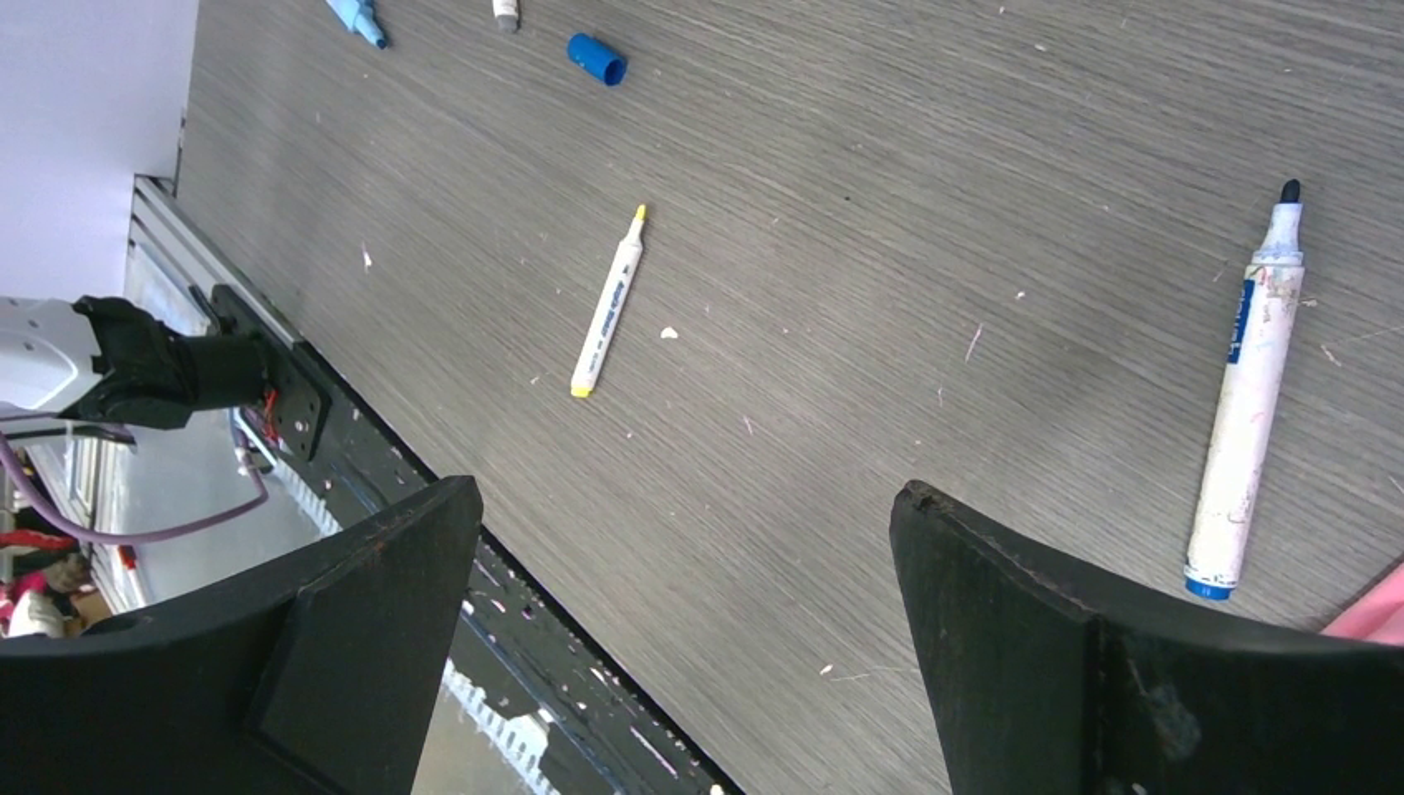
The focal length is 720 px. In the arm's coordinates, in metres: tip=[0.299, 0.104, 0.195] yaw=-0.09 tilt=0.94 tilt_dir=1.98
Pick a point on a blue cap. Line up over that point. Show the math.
Blue cap: pixel (596, 58)
Going straight down, the gripper lands at: (924, 416)
Error right in the image ≈ -0.164 m
Error up in the image ≈ 0.176 m
Image right, in the arm's axes = (cos(yaw), sin(yaw)) = (cos(-0.09), sin(-0.09)) = (0.996, -0.090)
Image up, in the arm's axes = (-sin(yaw), cos(yaw)) = (0.090, 0.996)
Move = error right × image right + error up × image up = -0.164 × (0.996, -0.090) + 0.176 × (0.090, 0.996) = (-0.148, 0.190) m
New position = tip + move = (0.299, 0.104) + (-0.148, 0.190) = (0.151, 0.294) m
Length of the move = √((-0.148)² + 0.190²) = 0.241 m
Lined up to begin with (within 0.02 m)? 0.241 ≥ 0.02, so no
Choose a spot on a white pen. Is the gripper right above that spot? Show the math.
White pen: pixel (1274, 274)
Going straight down, the gripper lands at: (924, 416)
Error right in the image ≈ 0.113 m
Error up in the image ≈ 0.053 m
Image right, in the arm's axes = (cos(yaw), sin(yaw)) = (cos(-0.09), sin(-0.09)) = (0.996, -0.090)
Image up, in the arm's axes = (-sin(yaw), cos(yaw)) = (0.090, 0.996)
Move = error right × image right + error up × image up = 0.113 × (0.996, -0.090) + 0.053 × (0.090, 0.996) = (0.117, 0.043) m
New position = tip + move = (0.299, 0.104) + (0.117, 0.043) = (0.416, 0.147) m
Length of the move = √(0.117² + 0.043²) = 0.125 m
Lined up (within 0.02 m)? 0.125 ≥ 0.02, so no
